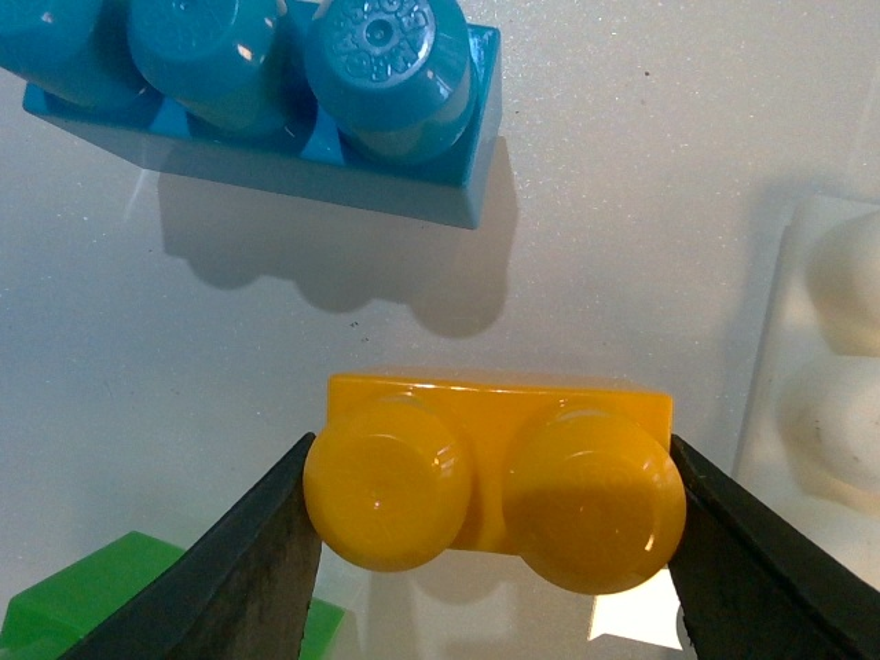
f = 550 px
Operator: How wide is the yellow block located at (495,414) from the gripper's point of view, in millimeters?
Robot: about 29 mm
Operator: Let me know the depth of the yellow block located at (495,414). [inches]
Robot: about 3.7 in
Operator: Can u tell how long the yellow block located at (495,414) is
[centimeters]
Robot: about 5.7 cm
